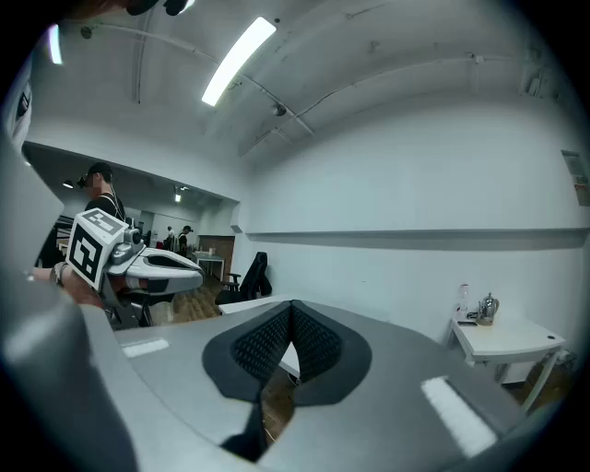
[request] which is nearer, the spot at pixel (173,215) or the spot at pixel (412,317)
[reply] the spot at pixel (412,317)
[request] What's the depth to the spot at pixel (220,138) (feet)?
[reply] 7.2 feet
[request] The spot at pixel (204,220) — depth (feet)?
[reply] 17.8 feet
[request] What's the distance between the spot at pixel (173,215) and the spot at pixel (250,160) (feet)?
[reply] 14.7 feet
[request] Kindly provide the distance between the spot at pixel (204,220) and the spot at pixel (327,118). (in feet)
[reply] 19.6 feet
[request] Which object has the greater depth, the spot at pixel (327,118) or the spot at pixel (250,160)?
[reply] the spot at pixel (250,160)
